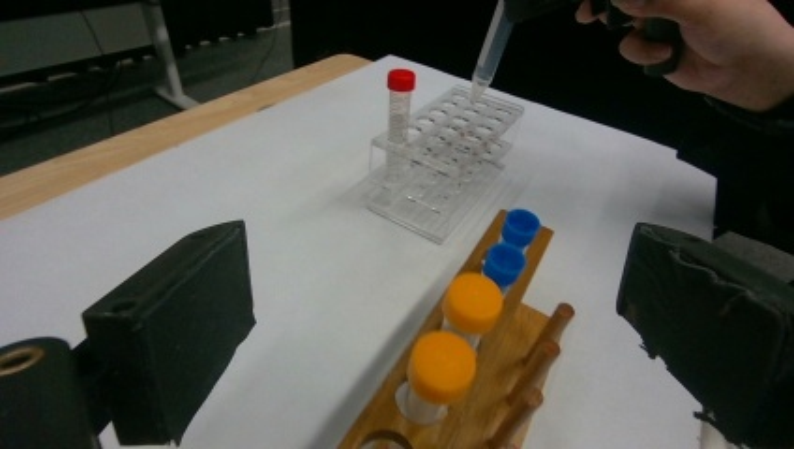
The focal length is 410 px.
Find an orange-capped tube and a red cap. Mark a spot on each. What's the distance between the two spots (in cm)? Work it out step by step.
Orange-capped tube: at (472, 304), depth: about 14.6 cm
Red cap: at (401, 83), depth: about 29.7 cm
Difference in the image plane: about 13.4 cm
Depth difference = 29.7 - 14.6 = 15.1 cm
Straight-line distance = sqrt(difference in the image plane^2 + depth difference^2) = sqrt(13.4^2 + 15.1^2) = 20.2 cm
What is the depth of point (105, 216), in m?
0.338
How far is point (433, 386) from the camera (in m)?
0.124
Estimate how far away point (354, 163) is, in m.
0.434
